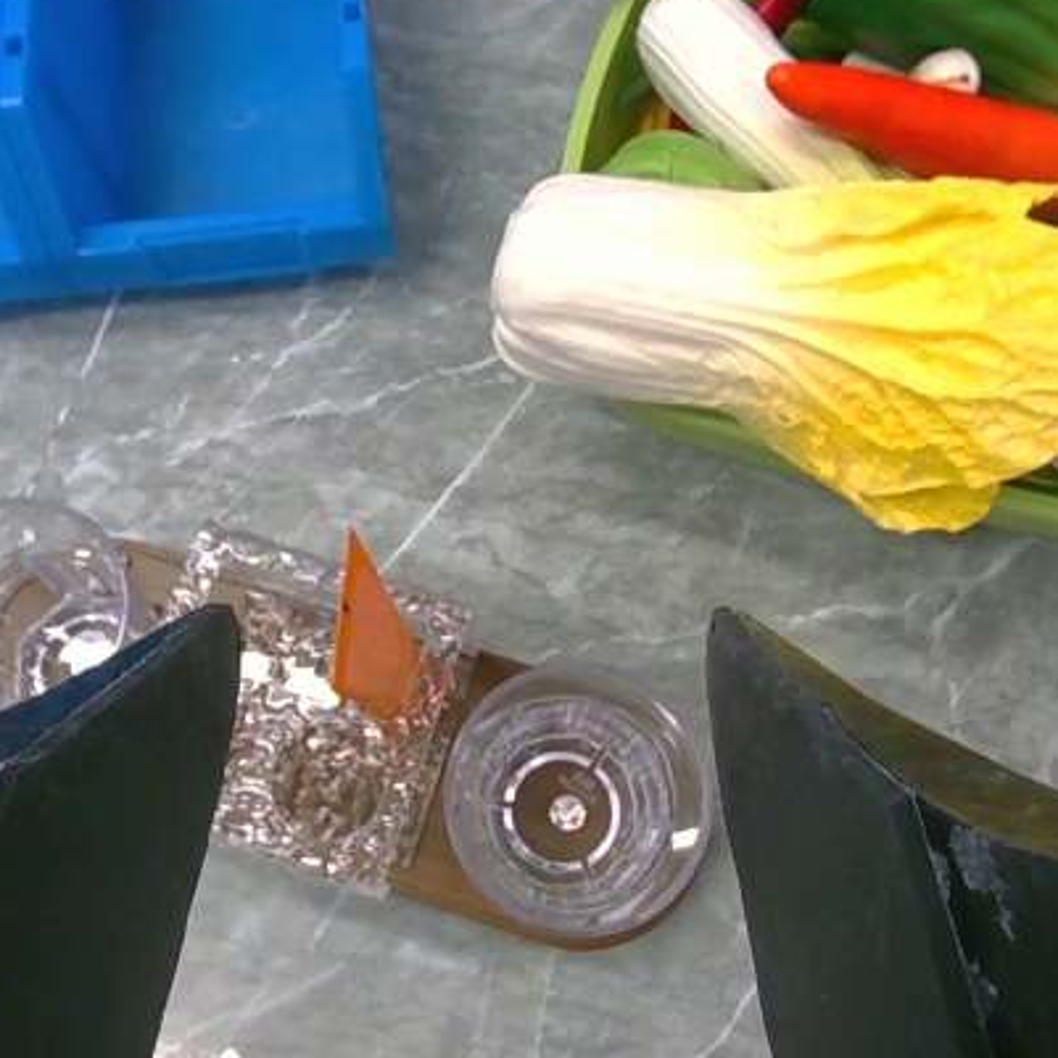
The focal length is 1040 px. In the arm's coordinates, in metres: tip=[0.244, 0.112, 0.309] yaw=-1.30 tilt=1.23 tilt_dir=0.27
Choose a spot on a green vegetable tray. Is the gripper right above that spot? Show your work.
Green vegetable tray: pixel (608, 106)
Where the gripper would land: (499, 793)
Gap right in the image ≈ 0.049 m
Gap up in the image ≈ 0.303 m
Image right, in the arm's axes = (cos(yaw), sin(yaw)) = (cos(-1.30), sin(-1.30)) = (0.267, -0.964)
Image up, in the arm's axes = (-sin(yaw), cos(yaw)) = (0.964, 0.267)
Move = gap right · image right + gap up · image up = 0.049 · (0.267, -0.964) + 0.303 · (0.964, 0.267) = (0.305, 0.034) m
Goal = tip + move = (0.244, 0.112) + (0.305, 0.034) = (0.549, 0.146) m
Distance to move = √(0.305² + 0.034²) = 0.307 m
Lined up (within 0.02 m)? 0.307 ≥ 0.02, so no
